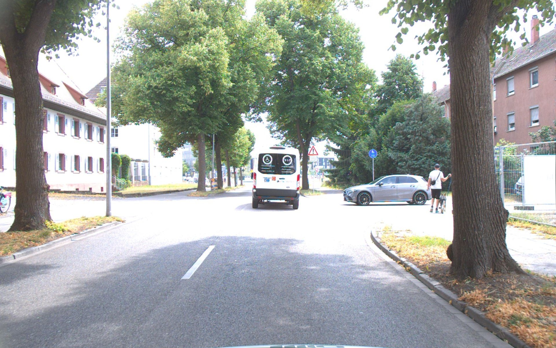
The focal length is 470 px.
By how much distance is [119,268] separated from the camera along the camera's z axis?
763cm

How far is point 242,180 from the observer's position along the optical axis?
259 feet

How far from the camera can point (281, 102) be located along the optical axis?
157 feet

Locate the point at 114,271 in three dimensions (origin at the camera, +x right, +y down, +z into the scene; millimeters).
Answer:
(-2627, 1489, 7311)

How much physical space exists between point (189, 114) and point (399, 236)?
25193mm

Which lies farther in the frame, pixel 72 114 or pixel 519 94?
pixel 72 114

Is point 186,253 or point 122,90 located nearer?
point 186,253

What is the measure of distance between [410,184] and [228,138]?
2752 cm

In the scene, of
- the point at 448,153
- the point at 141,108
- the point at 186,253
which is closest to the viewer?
the point at 186,253

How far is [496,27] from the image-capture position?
5369 millimetres

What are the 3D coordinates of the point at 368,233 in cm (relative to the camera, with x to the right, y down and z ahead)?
(217, 150, 1179)

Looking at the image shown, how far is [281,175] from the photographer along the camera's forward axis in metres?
18.8

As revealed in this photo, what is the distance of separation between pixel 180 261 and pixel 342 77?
34.6 metres

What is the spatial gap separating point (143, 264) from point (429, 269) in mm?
4619

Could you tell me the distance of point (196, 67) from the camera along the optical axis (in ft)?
96.2

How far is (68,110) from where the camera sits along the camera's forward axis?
132 feet

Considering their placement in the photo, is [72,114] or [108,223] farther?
[72,114]

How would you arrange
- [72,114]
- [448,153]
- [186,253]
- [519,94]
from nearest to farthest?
1. [186,253]
2. [448,153]
3. [519,94]
4. [72,114]

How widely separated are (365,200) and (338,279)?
1641 centimetres

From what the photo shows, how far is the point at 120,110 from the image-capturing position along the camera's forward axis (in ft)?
118

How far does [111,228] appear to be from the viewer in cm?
1332

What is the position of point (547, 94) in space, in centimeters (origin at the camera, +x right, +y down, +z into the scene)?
(1880, -521, 3317)

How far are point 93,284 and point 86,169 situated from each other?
41.4 meters
